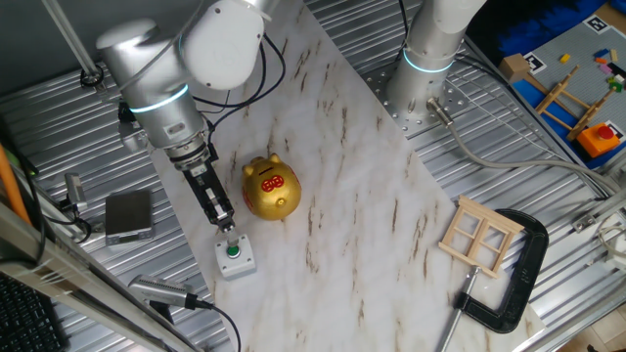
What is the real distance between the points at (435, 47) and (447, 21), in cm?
8.1
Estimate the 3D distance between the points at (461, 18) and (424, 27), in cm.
8.2
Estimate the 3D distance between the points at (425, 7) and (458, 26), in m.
0.080
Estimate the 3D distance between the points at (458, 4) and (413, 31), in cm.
14.5
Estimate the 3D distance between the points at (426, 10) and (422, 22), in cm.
3.3
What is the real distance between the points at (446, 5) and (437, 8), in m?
0.020
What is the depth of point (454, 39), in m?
0.992
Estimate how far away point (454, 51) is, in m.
1.037
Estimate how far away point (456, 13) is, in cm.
91.4
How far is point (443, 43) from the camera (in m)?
0.995
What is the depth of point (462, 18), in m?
0.933
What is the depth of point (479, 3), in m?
0.908
